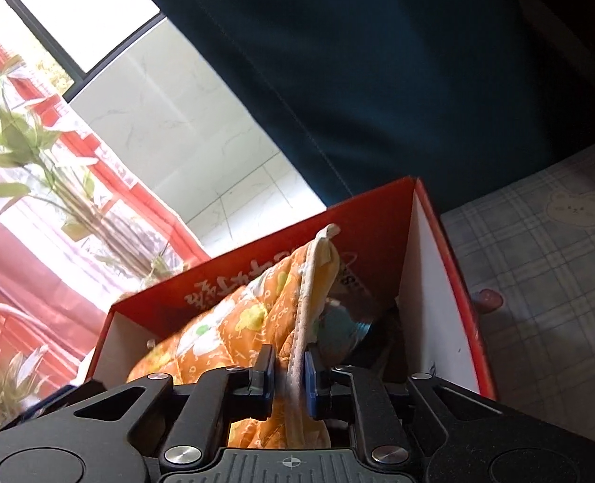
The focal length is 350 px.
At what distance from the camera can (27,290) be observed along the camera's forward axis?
1.650 ft

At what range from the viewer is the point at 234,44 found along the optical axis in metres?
0.26

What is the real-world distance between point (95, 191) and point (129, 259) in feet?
0.62

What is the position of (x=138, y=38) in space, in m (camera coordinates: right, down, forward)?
(-0.795, -1.060, 1.451)

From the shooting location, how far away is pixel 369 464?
5.2 centimetres

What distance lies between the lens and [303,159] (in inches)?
13.36

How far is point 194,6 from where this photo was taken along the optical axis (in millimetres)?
235

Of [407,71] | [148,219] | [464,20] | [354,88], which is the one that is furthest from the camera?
[148,219]

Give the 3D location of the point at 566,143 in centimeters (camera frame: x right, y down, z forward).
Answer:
(29.5, -11.4, 29.3)

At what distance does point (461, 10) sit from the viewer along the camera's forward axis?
20.5 centimetres

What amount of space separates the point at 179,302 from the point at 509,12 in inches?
14.89

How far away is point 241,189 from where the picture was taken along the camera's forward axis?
1905mm

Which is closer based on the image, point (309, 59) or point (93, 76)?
point (309, 59)

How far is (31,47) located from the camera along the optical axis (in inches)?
49.85

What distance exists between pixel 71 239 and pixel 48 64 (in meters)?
1.50

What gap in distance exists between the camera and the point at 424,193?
0.623ft

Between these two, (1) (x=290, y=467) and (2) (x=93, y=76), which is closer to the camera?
(1) (x=290, y=467)

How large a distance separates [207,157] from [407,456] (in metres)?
1.97

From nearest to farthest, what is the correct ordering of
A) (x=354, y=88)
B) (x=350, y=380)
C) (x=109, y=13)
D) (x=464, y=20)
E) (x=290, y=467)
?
(x=290, y=467) < (x=350, y=380) < (x=464, y=20) < (x=354, y=88) < (x=109, y=13)

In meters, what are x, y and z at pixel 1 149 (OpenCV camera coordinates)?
(-0.608, -0.207, 0.517)

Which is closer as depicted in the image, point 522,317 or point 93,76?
point 522,317

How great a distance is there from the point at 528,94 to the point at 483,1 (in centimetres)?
10.4

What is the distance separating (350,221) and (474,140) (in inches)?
6.98
